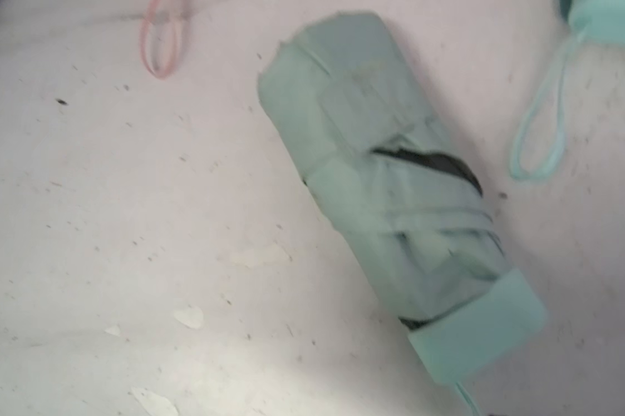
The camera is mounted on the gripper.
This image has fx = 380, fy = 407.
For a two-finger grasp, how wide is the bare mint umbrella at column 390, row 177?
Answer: Somewhere near 62 millimeters.
